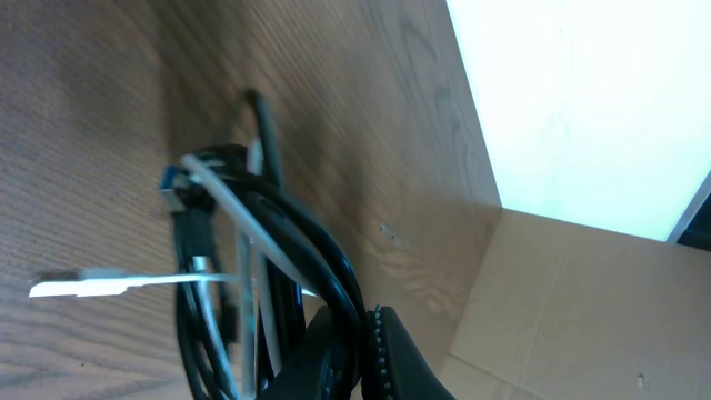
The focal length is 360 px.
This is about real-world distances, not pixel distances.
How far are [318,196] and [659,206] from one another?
2.401 ft

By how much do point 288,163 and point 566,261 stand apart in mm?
813

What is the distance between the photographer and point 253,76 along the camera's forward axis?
280 mm

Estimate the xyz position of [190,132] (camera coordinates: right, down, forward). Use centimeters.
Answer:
(-11.7, -4.7, 25.0)

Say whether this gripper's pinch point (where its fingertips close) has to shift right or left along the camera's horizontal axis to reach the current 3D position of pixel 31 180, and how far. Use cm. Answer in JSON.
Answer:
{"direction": "left", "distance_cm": 17.0}

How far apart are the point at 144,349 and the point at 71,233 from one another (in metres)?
0.103

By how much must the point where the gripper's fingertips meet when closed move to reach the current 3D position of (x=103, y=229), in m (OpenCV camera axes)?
(-0.155, -0.016, 0.125)

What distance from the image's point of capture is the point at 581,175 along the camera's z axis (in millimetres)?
731

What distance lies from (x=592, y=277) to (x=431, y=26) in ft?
2.323

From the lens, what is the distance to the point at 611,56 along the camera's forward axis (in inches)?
18.66

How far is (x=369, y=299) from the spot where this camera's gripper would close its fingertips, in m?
0.429

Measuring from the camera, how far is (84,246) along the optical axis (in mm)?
214

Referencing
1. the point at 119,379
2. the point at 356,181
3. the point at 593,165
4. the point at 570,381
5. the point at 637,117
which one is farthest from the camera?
the point at 570,381

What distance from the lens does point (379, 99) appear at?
1.380 ft

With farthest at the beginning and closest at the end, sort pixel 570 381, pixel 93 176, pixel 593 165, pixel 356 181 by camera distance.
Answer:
pixel 570 381 > pixel 593 165 > pixel 356 181 > pixel 93 176

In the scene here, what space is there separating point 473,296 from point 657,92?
0.606 m

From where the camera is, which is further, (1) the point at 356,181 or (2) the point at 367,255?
(2) the point at 367,255

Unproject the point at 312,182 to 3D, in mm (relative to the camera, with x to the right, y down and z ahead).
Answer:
(-45, -18, 362)

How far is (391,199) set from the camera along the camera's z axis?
497mm

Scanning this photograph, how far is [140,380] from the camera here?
0.262 meters

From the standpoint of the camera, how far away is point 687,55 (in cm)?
43.6

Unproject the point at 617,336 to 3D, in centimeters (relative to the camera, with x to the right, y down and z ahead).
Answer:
(55.7, 29.2, 76.9)

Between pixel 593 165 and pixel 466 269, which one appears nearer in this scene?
pixel 593 165

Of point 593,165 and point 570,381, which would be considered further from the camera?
point 570,381

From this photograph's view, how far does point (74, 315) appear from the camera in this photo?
0.218 meters

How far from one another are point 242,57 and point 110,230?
0.150 meters

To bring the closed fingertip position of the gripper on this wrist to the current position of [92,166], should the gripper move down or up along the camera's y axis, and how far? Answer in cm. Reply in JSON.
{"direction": "up", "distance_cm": 5.4}
